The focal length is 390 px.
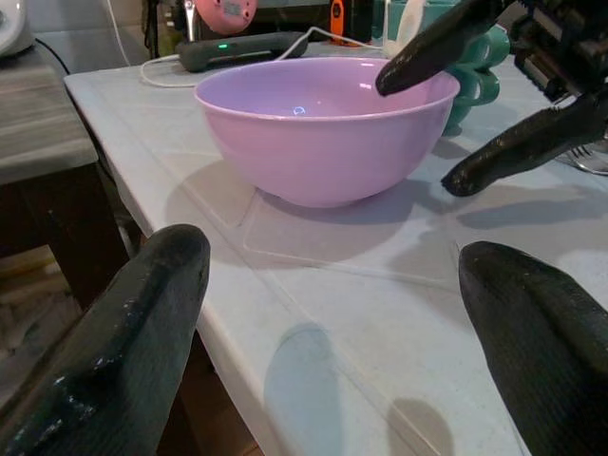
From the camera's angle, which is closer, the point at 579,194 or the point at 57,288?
the point at 579,194

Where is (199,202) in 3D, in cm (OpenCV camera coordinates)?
(-6.4, -1.6, 23.3)

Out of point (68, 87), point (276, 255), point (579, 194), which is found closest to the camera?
point (276, 255)

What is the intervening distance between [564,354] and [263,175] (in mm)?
152

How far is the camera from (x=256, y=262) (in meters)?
0.184

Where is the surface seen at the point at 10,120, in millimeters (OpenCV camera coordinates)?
(-293, -109, 381)

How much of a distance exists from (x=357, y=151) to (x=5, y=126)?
0.372 m

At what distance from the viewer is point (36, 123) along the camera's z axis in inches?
14.59

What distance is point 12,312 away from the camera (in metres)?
0.794

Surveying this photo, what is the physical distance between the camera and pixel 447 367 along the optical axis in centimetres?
13.1

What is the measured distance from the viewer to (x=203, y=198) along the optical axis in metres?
0.239

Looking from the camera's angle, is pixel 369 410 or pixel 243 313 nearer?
pixel 369 410

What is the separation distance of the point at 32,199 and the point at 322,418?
0.328 m

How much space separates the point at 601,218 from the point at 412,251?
0.363 ft

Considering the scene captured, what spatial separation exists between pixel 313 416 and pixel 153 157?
24.3 centimetres

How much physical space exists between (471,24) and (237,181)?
0.161 meters

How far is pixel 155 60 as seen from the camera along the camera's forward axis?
60.1 centimetres

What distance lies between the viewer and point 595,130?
0.151 m

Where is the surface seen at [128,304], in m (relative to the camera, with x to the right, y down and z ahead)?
(-0.029, 0.012, 0.063)

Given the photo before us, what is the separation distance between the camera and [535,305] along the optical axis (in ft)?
0.227

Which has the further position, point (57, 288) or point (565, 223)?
point (57, 288)

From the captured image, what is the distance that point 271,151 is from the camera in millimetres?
173

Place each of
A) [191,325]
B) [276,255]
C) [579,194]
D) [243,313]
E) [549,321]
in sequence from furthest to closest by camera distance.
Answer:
[579,194] → [276,255] → [243,313] → [191,325] → [549,321]
